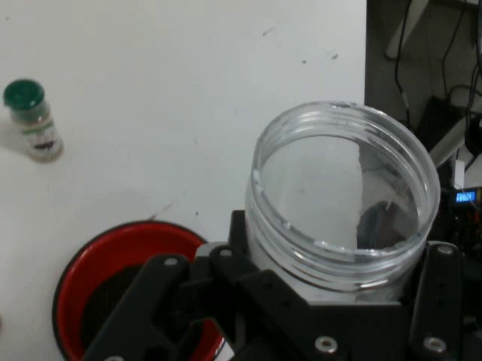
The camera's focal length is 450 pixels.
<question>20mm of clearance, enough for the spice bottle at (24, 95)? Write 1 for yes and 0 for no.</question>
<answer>0</answer>
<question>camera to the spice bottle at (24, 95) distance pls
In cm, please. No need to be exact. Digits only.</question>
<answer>43</answer>
